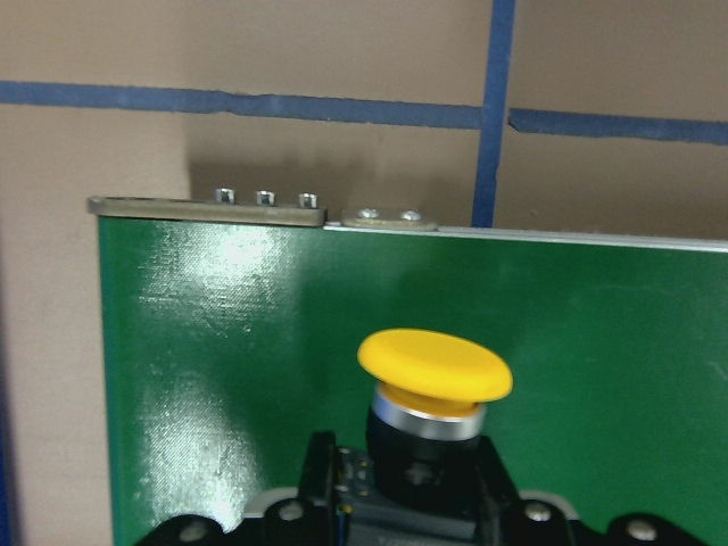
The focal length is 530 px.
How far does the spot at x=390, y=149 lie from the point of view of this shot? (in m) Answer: about 0.243 m
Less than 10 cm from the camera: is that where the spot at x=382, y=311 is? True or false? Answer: false
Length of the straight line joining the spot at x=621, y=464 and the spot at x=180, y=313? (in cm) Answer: about 17.3 cm
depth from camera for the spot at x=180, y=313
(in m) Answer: about 0.189 m
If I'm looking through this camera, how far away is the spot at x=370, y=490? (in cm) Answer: about 12.5 cm
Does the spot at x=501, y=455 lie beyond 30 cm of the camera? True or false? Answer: false
